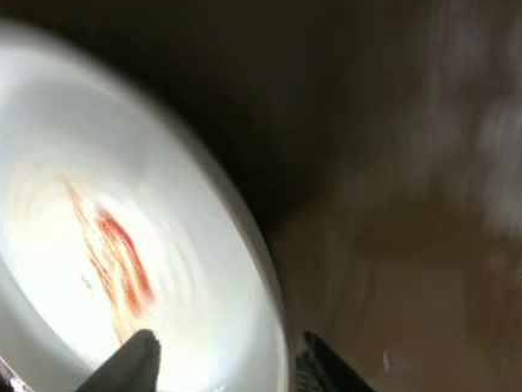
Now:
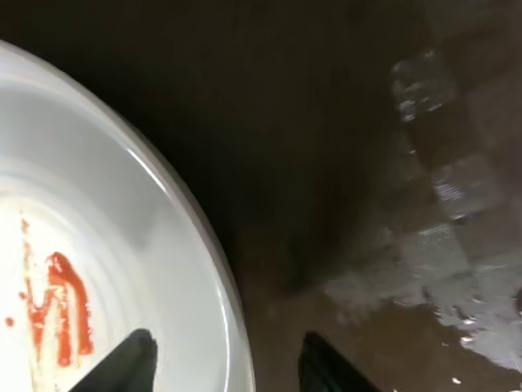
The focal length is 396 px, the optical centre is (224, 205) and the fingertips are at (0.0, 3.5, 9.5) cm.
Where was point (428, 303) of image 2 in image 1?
[436, 183]
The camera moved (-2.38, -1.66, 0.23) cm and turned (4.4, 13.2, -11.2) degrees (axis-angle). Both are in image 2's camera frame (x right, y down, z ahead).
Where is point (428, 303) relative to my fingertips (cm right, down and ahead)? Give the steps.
Match in image 1: (436, 183)
Lens distortion: small
Without the rotation = (436, 183) rotated by (-4.4, -13.2, 11.2) degrees = (328, 244)
Disparity in x = 328 - 428 = -100 px
Pixels from centre = 328 - 224 = 104 px
Depth = (focal length * move right - pixels from centre * move ahead) / disparity = (396 * (-2.38) - 104 * 0.23) / (-100) = (-942.48 - 23.92) / (-100) = -966.4 / (-100) = 9.7 cm
Right of the camera = (x - centre x) * depth / focal length = (428 - 224) * 9.7 / 396 = 5.0 cm
Down from the camera = (y - centre y) * depth / focal length = (303 - 205) * 9.7 / 396 = 2.4 cm
Offset = (right, down, depth) - fingertips = (5.0, 2.4, 9.7) - (0.0, 3.5, 9.5) = (5.0, -1.1, 0.2) cm
Between the fingers? no
